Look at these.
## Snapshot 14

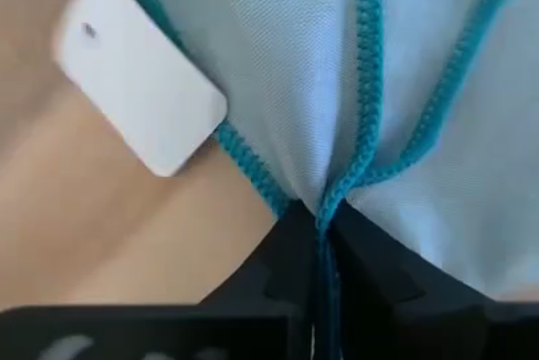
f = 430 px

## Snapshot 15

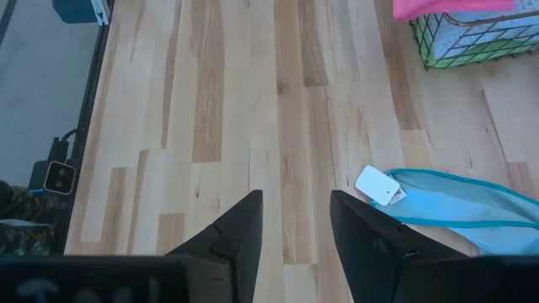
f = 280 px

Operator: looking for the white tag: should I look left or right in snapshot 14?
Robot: left
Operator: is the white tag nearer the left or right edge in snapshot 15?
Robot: right
